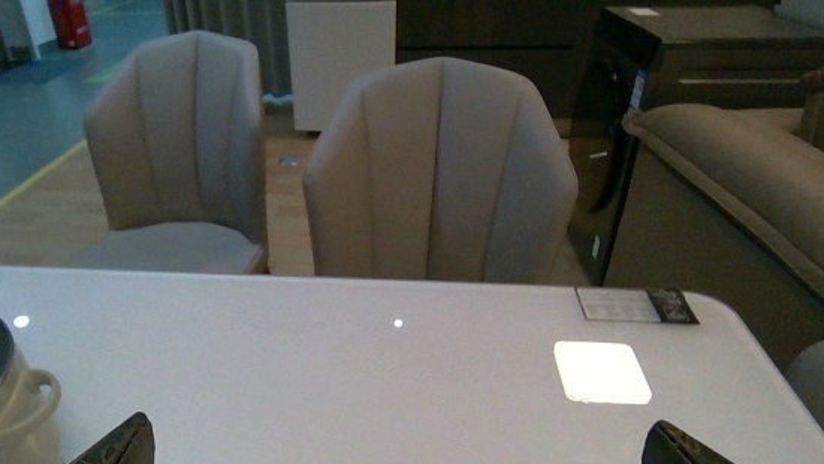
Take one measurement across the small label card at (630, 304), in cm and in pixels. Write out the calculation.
Real size ≈ 13.4 cm
Edge pixels: (580, 302), (687, 307)
Size in the image = √((687 − 580)² + (307 − 302)²) = 107 px
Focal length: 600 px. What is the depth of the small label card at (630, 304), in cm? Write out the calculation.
Depth = focal length × real size ÷ size in the image = 600 × 13.4 ÷ 107 = 75.1 cm
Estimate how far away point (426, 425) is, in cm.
58.9
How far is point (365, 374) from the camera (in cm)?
65.4
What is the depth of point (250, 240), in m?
1.419
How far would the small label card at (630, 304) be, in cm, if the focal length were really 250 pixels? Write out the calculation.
Depth = focal length × real size ÷ size in the image = 250 × 13.4 ÷ 107 = 31.3 cm
